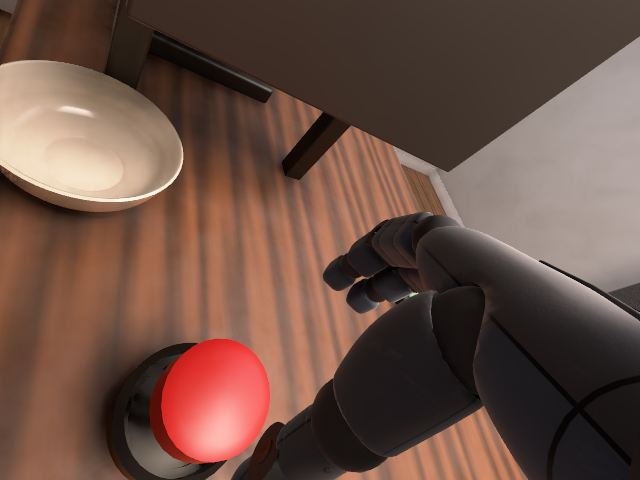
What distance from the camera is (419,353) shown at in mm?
67

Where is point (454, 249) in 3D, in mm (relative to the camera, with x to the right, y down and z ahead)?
(36, 3, 86)

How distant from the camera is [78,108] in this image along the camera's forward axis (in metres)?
0.316

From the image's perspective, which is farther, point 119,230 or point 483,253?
point 119,230

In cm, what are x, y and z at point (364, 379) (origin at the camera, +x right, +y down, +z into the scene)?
(1.0, 3.2, 7.4)

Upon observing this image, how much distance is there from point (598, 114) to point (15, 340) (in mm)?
2959

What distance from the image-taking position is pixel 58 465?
0.681ft

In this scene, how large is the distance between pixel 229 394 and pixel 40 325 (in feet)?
0.503

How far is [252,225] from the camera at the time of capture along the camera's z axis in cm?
40.8

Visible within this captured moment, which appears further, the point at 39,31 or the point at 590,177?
the point at 590,177

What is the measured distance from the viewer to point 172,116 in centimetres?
41.4

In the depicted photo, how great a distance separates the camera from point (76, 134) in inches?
12.36

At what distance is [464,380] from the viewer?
6.5 cm

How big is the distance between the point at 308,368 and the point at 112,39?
381 millimetres

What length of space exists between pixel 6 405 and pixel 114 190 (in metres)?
0.185

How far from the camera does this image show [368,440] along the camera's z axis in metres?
0.074

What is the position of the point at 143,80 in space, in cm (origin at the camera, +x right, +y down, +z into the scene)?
(-22.7, -20.5, 41.3)

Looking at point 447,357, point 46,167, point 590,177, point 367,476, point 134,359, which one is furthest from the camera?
point 590,177

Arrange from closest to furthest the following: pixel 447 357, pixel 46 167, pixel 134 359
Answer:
pixel 447 357 → pixel 134 359 → pixel 46 167

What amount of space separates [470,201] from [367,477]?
2.759 m

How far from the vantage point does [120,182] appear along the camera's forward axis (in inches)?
12.54

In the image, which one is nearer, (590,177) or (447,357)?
(447,357)
